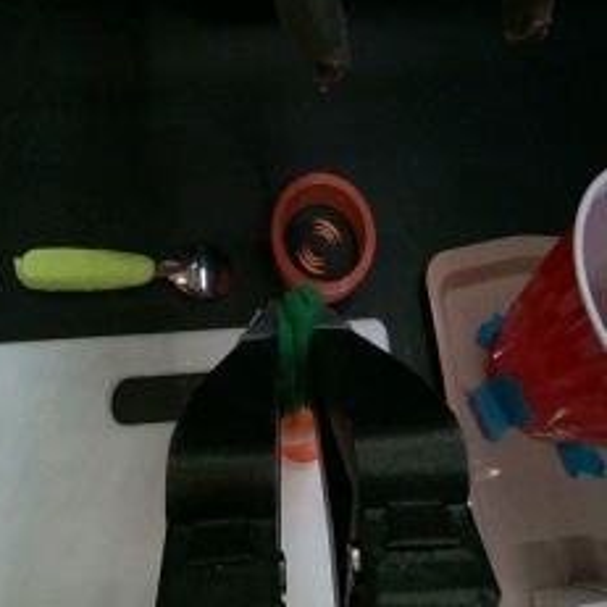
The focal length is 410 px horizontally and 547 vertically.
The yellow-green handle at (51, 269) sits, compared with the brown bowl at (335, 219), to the left in the photo.
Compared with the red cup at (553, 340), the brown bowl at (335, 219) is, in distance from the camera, farther.
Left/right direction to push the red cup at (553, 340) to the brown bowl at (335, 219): left.
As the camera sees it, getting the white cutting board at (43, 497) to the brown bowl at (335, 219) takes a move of 17.5 centimetres right, 12.4 centimetres up and 5.4 centimetres forward.
